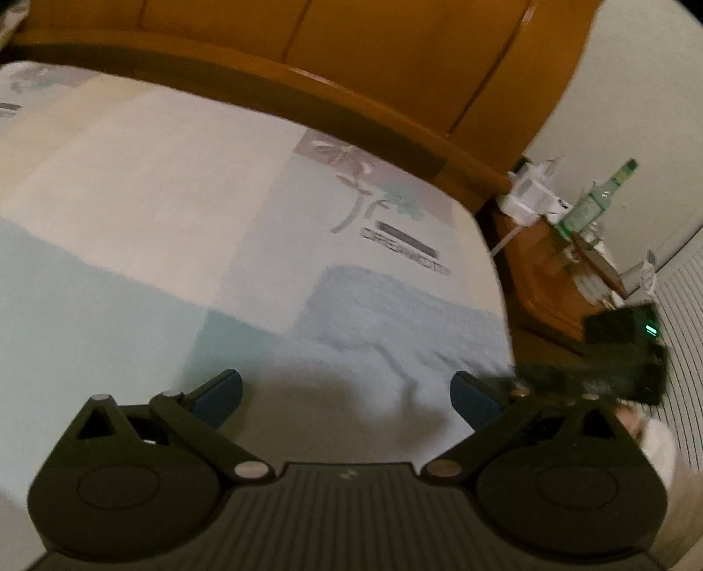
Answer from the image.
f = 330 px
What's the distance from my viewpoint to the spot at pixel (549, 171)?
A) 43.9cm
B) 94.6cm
A) 43.9cm
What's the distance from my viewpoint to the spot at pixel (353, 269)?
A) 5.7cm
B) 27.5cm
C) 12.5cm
B) 27.5cm
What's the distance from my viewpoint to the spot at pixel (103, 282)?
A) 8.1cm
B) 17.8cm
B) 17.8cm
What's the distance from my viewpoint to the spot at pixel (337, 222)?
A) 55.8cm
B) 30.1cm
B) 30.1cm
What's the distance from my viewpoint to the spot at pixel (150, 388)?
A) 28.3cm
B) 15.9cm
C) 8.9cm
B) 15.9cm
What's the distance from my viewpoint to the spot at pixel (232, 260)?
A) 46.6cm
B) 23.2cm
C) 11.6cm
B) 23.2cm
